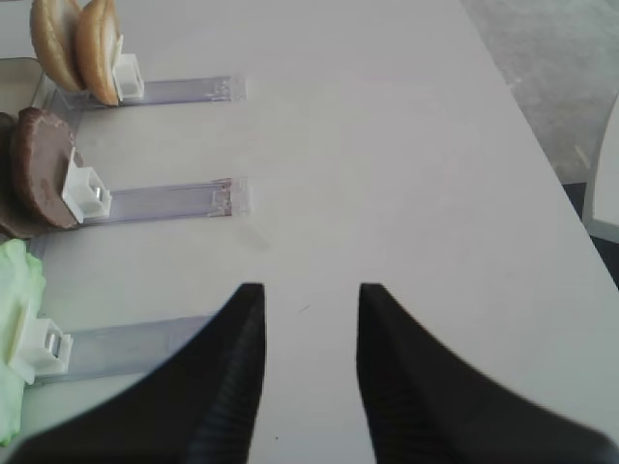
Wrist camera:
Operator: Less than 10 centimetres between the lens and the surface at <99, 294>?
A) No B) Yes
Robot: A
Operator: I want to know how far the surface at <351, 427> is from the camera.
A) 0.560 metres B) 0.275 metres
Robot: B
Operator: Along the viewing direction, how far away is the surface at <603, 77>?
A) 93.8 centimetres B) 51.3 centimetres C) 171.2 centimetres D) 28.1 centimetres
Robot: C
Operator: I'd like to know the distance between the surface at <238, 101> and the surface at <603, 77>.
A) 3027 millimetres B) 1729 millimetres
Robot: B
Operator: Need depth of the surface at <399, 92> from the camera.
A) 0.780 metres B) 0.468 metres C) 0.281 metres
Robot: B
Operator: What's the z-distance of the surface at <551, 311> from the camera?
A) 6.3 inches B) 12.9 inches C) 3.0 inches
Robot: B
